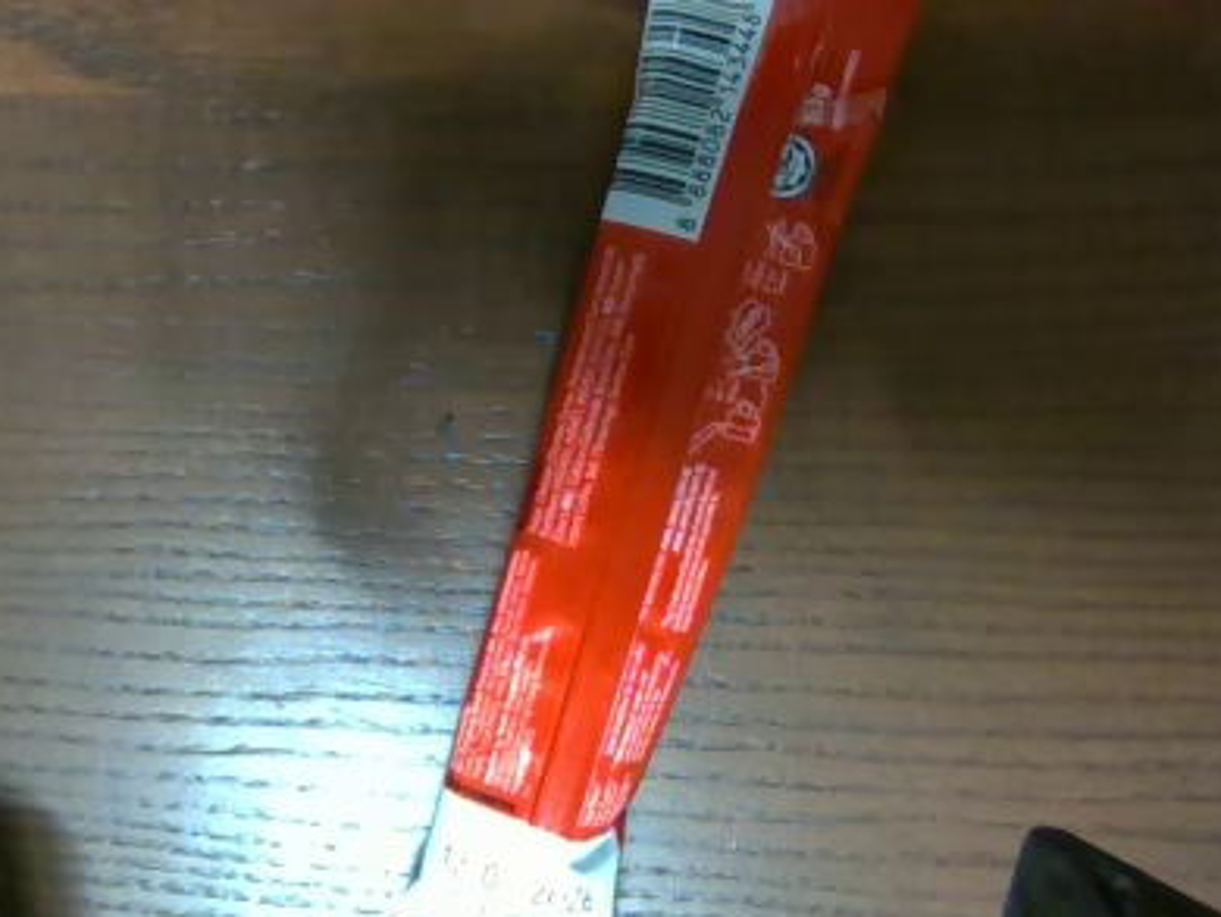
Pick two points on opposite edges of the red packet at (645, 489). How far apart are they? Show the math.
Physical size: about 2.9 cm
Endpoints: (540, 455), (740, 520)
Size in pixels = sqrt((740 - 540)^2 + (520 - 455)^2) = 210 px
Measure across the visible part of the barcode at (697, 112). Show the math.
Physical size: about 1.3 cm
Endpoints: (636, 97), (734, 121)
Size in pixels = sqrt((734 - 636)^2 + (121 - 97)^2) = 101 px
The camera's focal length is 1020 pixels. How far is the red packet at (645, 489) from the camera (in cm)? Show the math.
Depth = focal length * physical size / size in pixels = 1020 * 2.9 / 210 = 14.1 cm
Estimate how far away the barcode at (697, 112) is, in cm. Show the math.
Depth = focal length * physical size / size in pixels = 1020 * 1.3 / 101 = 13.1 cm
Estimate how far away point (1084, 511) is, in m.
0.14
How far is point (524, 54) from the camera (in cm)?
13.9
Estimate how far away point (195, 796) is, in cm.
16.5
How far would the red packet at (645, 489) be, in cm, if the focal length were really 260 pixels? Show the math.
Depth = focal length * physical size / size in pixels = 260 * 2.9 / 210 = 3.6 cm
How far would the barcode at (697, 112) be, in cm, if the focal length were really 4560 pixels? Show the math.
Depth = focal length * physical size / size in pixels = 4560 * 1.3 / 101 = 58.7 cm
